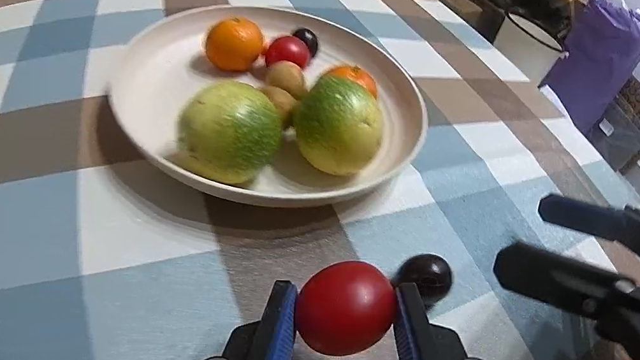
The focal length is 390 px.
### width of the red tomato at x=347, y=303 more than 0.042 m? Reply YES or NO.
NO

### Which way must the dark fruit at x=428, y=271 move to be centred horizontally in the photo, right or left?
left

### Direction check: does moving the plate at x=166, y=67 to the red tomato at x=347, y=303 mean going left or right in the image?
right

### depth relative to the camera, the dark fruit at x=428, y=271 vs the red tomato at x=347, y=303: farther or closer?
farther

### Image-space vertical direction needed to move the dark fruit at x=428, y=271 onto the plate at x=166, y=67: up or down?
up

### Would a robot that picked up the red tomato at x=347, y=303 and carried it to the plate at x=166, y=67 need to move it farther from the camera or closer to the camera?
farther

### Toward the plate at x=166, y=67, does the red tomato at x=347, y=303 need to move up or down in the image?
up

